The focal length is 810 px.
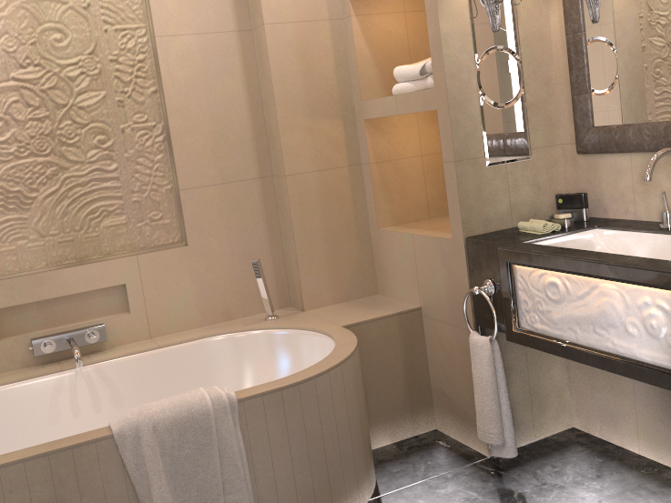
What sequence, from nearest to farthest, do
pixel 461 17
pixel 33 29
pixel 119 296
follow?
pixel 461 17
pixel 33 29
pixel 119 296

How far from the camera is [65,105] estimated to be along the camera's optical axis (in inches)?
127

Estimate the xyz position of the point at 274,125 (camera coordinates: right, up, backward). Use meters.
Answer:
(-0.26, 0.54, -3.46)

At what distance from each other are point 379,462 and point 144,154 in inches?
62.2

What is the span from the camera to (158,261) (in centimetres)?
341

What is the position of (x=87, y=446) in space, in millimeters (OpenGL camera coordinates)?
(-697, -548, -2315)

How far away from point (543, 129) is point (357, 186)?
0.90 m

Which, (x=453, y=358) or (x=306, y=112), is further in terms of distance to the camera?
(x=306, y=112)

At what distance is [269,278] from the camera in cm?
363

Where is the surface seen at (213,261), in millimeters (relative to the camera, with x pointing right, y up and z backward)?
(-527, -43, -3513)

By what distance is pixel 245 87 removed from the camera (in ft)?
11.5

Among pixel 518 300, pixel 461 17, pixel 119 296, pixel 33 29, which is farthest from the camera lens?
pixel 119 296

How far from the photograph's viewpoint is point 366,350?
10.7 feet

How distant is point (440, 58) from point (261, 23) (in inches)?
35.1

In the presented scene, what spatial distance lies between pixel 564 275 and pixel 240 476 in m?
1.15

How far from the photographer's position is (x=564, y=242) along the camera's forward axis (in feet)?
9.10

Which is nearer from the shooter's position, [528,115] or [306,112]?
[528,115]

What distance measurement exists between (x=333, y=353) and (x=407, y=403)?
66 cm

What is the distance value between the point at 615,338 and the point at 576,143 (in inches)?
37.6

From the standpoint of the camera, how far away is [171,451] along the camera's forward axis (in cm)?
237

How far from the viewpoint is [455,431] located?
10.8ft

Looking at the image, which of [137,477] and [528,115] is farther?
[528,115]

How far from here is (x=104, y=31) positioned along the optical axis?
3.27m
